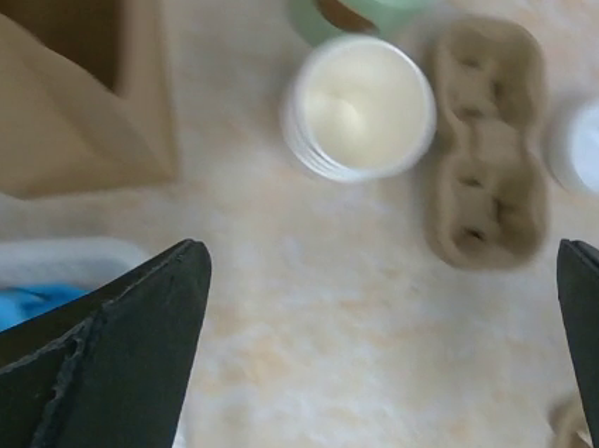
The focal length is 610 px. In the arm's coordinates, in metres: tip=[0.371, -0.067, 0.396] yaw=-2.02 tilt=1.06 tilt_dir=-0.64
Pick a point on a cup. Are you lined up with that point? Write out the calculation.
Cup: pixel (340, 2)
Where the gripper would land if lowered straight down: (229, 270)
Error right in the image ≈ 0.060 m
Error up in the image ≈ 0.194 m
Image right, in the arm's axes = (cos(yaw), sin(yaw)) = (cos(-2.02), sin(-2.02)) = (-0.434, -0.901)
Image up, in the arm's axes = (-sin(yaw), cos(yaw)) = (0.901, -0.434)
Move = error right * image right + error up * image up = 0.060 * (-0.434, -0.901) + 0.194 * (0.901, -0.434) = (0.149, -0.138) m
Goal = tip + move = (0.371, -0.067) + (0.149, -0.138) = (0.520, -0.205) m
Length of the move = sqrt(0.149^2 + (-0.138)^2) = 0.203 m
Lined up (within 0.02 m)? 0.203 >= 0.02, so no
